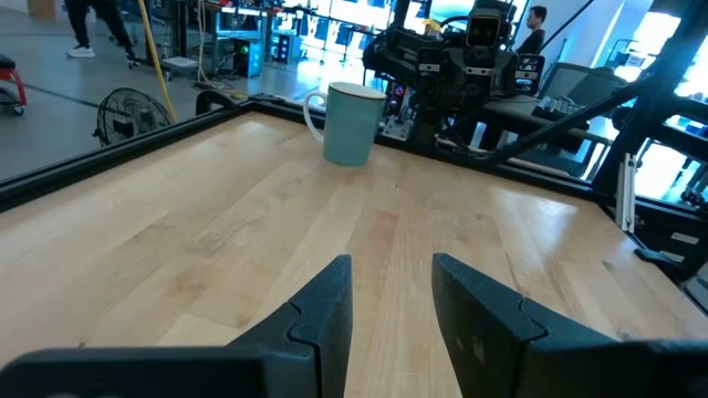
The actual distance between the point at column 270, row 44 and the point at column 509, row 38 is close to 4.795 metres.
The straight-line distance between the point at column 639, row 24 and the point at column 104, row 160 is 4.445 metres.
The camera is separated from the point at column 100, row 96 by 3.216 metres.
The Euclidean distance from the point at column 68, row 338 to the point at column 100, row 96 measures 3.823 metres.
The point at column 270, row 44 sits 4.743 metres from the camera.
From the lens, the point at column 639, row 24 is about 3.325 metres away.
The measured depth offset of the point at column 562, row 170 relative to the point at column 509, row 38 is 0.306 metres.
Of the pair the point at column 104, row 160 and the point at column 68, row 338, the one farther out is the point at column 104, row 160.
